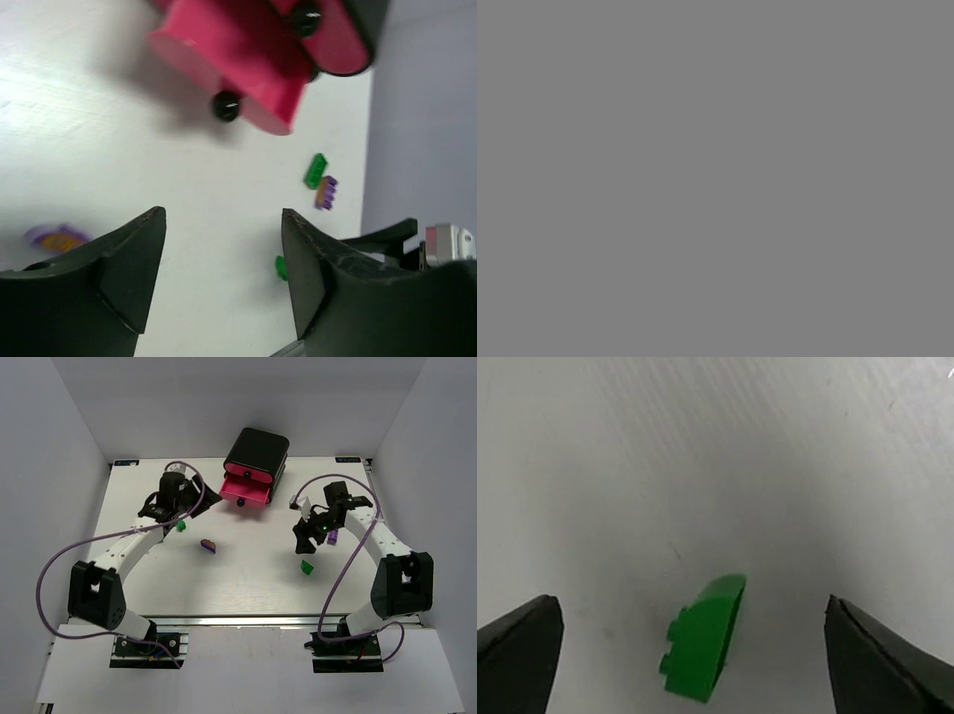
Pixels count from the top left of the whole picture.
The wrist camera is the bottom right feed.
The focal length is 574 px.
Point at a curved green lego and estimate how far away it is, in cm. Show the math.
Location: (706, 637)
Endpoints: (682, 695), (714, 579)
Size in pixels = sqrt((714 - 682)^2 + (695 - 579)^2) = 120 px
Real size ≈ 5.1 cm
Distance = focal length * real size / size in pixels = 574 * 5.1 / 120 = 24.4 cm
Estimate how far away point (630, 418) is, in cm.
24.5
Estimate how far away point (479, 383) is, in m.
0.255
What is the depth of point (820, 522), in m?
0.238
